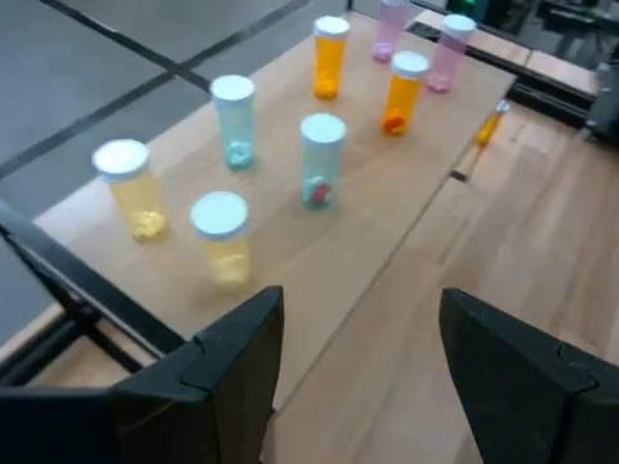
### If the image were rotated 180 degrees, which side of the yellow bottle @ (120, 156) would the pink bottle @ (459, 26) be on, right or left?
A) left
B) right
A) left

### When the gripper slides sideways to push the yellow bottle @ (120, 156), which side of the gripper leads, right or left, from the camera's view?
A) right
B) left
B) left

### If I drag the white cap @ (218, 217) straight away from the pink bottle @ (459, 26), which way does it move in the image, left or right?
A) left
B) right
A) left

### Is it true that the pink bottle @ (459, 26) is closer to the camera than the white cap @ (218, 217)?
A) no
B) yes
A) no

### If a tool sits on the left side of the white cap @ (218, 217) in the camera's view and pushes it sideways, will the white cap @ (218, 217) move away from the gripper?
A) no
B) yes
A) no

